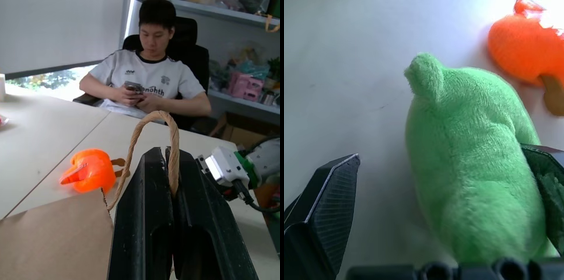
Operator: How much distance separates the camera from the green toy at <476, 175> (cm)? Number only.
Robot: 7.4
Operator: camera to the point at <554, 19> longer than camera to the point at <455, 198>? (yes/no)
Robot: yes
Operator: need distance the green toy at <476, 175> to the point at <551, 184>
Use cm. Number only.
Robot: 2.5
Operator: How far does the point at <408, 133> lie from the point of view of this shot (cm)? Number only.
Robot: 9.8
